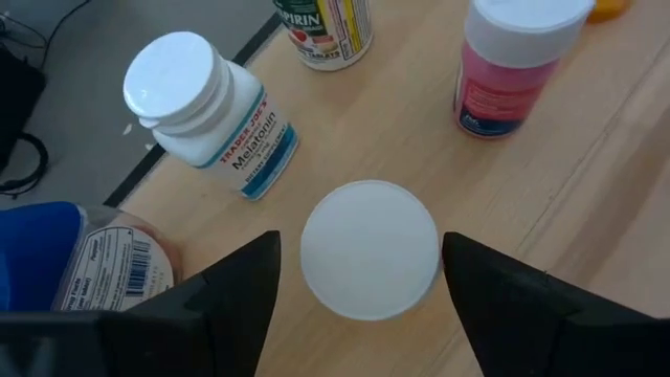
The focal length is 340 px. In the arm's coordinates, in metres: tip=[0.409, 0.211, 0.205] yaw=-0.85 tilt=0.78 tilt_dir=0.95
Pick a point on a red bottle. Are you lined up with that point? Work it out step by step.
Red bottle: at (514, 63)
Spot straight below the gripper: (368, 250)
Offset right in the image ≈ 0.055 m
Offset up in the image ≈ 0.063 m
Image right, in the arm's axes = (cos(yaw), sin(yaw)) = (cos(-0.85), sin(-0.85)) = (0.660, -0.751)
Image up, in the arm's axes = (-sin(yaw), cos(yaw)) = (0.751, 0.660)
Move = offset right × image right + offset up × image up = 0.055 × (0.660, -0.751) + 0.063 × (0.751, 0.660) = (0.084, 0.000) m
New position = tip + move = (0.409, 0.211) + (0.084, 0.000) = (0.493, 0.211) m
Length of the move = √(0.084² + 0.000²) = 0.084 m
Lined up (within 0.02 m)? 0.084 ≥ 0.02, so no
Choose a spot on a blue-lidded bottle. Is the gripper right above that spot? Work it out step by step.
Blue-lidded bottle: at (72, 257)
Spot straight below the gripper: (368, 250)
Offset right in the image ≈ -0.112 m
Offset up in the image ≈ 0.003 m
Image right, in the arm's axes = (cos(yaw), sin(yaw)) = (cos(-0.85), sin(-0.85)) = (0.660, -0.751)
Image up, in the arm's axes = (-sin(yaw), cos(yaw)) = (0.751, 0.660)
Move = offset right × image right + offset up × image up = -0.112 × (0.660, -0.751) + 0.003 × (0.751, 0.660) = (-0.072, 0.086) m
New position = tip + move = (0.409, 0.211) + (-0.072, 0.086) = (0.337, 0.297) m
Length of the move = √((-0.072)² + 0.086²) = 0.112 m
Lined up (within 0.02 m)? 0.112 ≥ 0.02, so no
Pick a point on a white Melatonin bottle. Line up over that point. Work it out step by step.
White Melatonin bottle: at (204, 110)
Spot straight below the gripper: (368, 250)
Offset right in the image ≈ -0.058 m
Offset up in the image ≈ 0.054 m
Image right, in the arm's axes = (cos(yaw), sin(yaw)) = (cos(-0.85), sin(-0.85)) = (0.660, -0.751)
Image up, in the arm's axes = (-sin(yaw), cos(yaw)) = (0.751, 0.660)
Move = offset right × image right + offset up × image up = -0.058 × (0.660, -0.751) + 0.054 × (0.751, 0.660) = (0.002, 0.079) m
New position = tip + move = (0.409, 0.211) + (0.002, 0.079) = (0.411, 0.290) m
Length of the move = √(0.002² + 0.079²) = 0.079 m
Lined up before moving (within 0.02 m)? 0.079 ≥ 0.02, so no
